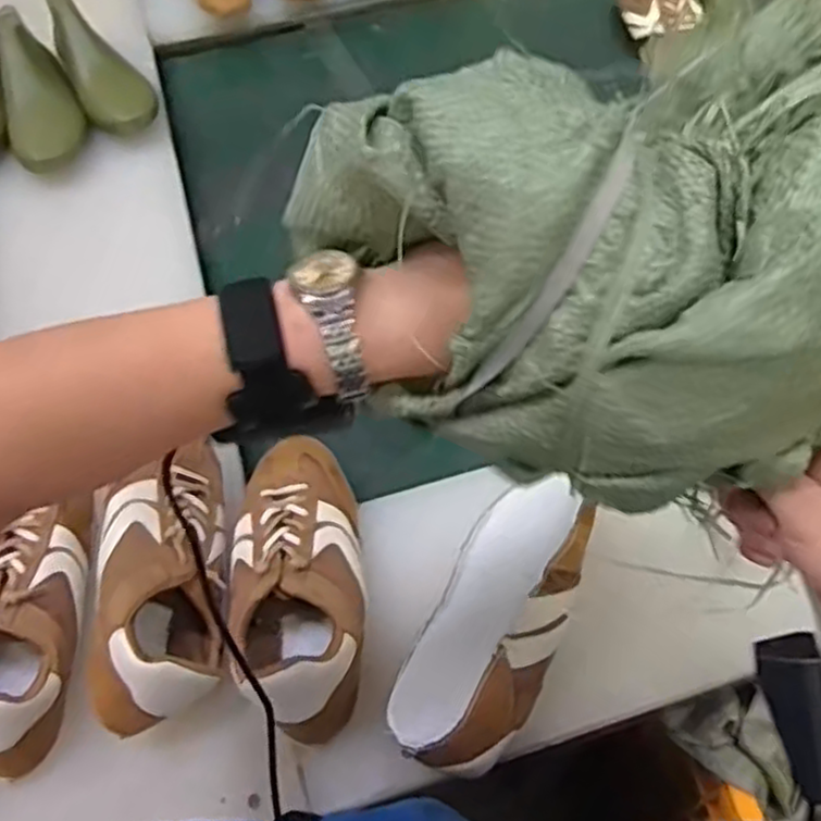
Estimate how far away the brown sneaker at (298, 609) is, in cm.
63.7
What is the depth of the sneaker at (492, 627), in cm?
61.0
